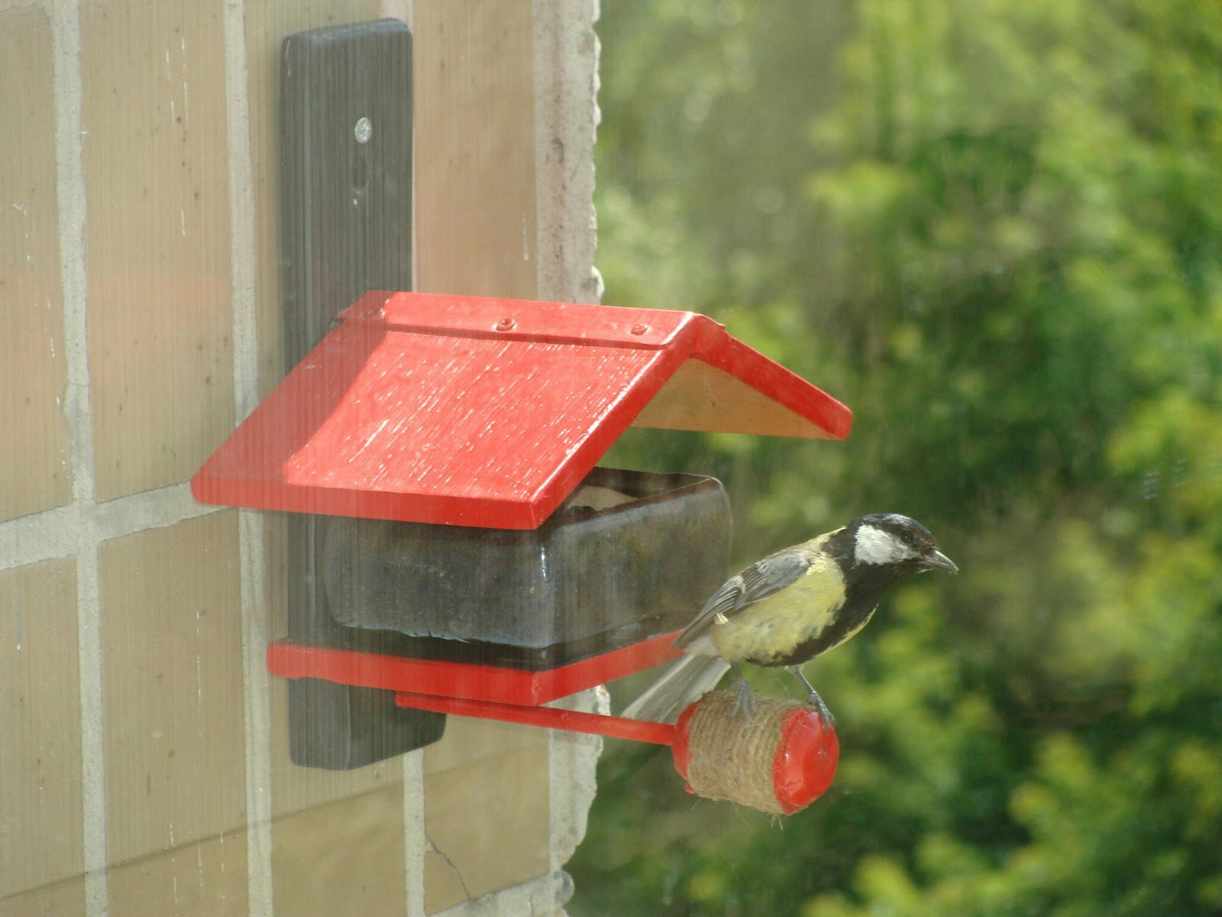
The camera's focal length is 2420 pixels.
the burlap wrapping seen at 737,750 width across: 1.6 in
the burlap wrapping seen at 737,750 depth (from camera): 35.7 in
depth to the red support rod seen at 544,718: 35.9 in
